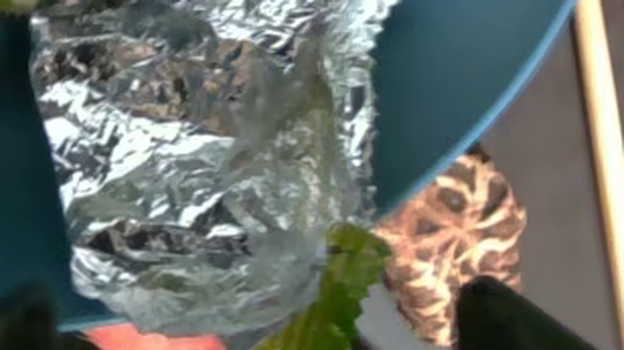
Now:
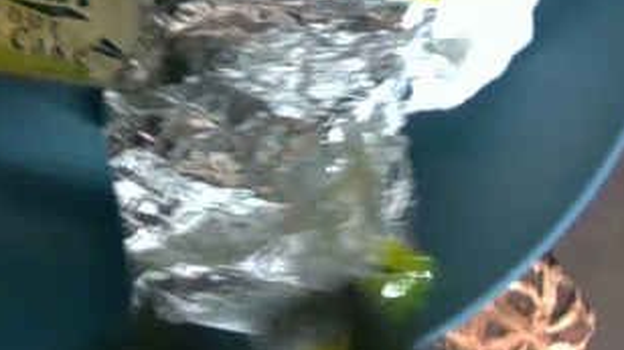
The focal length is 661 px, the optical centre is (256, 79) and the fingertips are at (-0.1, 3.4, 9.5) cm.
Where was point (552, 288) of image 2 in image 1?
[484, 184]
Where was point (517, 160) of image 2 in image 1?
[449, 50]
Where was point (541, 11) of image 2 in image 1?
out of view
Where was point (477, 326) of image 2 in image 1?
[407, 224]
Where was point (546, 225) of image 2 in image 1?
[474, 116]
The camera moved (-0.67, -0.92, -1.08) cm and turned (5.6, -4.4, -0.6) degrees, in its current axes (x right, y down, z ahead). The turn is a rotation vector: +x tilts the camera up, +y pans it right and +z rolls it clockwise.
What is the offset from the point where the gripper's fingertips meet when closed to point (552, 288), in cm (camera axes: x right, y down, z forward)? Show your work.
In image 1: (484, 184)
Lens distortion: small
Corrected for the turn = (484, 184) rotated by (-5.6, 4.4, 0.6) degrees = (547, 259)
Parallax in y = 259 - 288 = -29 px
Pixels from centre = 259 - 79 = 180 px
Depth = (focal length * move down - pixels from centre * move ahead) / parallax = (661 * (-0.92) - 180 * (-1.08)) / (-29) = (-608.12 - (-194.4)) / (-29) = -413.72 / (-29) = 14.3 cm
Right of the camera = (x - centre x) * depth / focal length = (552 - 256) * 14.3 / 661 = 6.4 cm
Down from the camera = (y - centre y) * depth / focal length = (288 - 79) * 14.3 / 661 = 4.5 cm
Offset = (right, down, depth) - fingertips = (6.4, 4.5, 14.3) - (-0.1, 3.4, 9.5) = (6.5, 1.1, 4.8) cm
Between the fingers? no
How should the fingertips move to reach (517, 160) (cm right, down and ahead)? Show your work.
In image 1: (449, 50)
Lens distortion: small
Corrected for the turn = (449, 50) rotated by (-5.6, 4.4, 0.6) degrees = (506, 117)
Parallax in y = 117 - 160 = -43 px
Pixels from centre = 117 - 79 = 38 px
Depth = (focal length * move down - pixels from centre * move ahead) / parallax = (661 * (-0.92) - 38 * (-1.08)) / (-43) = (-608.12 - (-41.04)) / (-43) = -567.08 / (-43) = 13.2 cm
Right of the camera = (x - centre x) * depth / focal length = (517 - 256) * 13.2 / 661 = 5.2 cm
Down from the camera = (y - centre y) * depth / focal length = (160 - 79) * 13.2 / 661 = 1.6 cm
Offset = (right, down, depth) - fingertips = (5.2, 1.6, 13.2) - (-0.1, 3.4, 9.5) = (5.3, -1.8, 3.7) cm
Between the fingers? no
